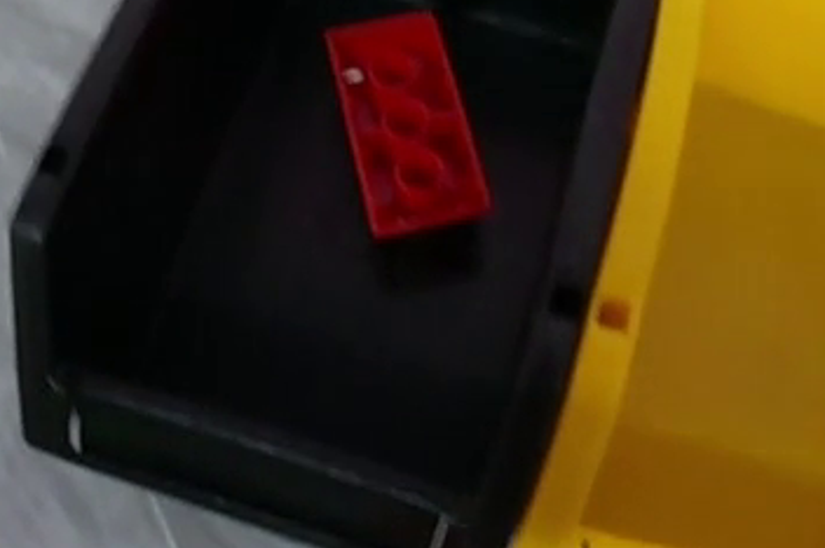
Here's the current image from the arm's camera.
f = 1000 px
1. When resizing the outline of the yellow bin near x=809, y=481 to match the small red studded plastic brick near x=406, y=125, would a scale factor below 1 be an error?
No
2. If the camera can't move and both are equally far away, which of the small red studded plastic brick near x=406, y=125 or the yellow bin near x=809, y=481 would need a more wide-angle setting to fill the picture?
The yellow bin
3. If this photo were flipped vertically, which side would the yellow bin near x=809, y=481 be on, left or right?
Right
